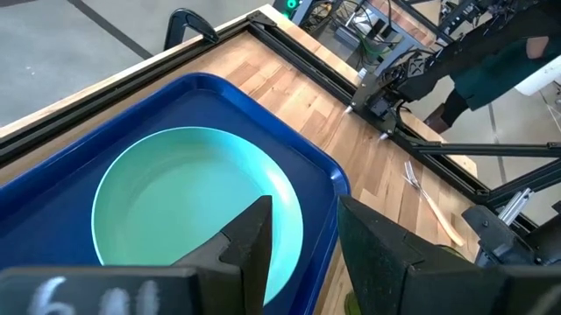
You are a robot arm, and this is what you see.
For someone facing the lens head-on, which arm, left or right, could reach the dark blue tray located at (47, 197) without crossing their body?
right
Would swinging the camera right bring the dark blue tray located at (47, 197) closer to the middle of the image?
no
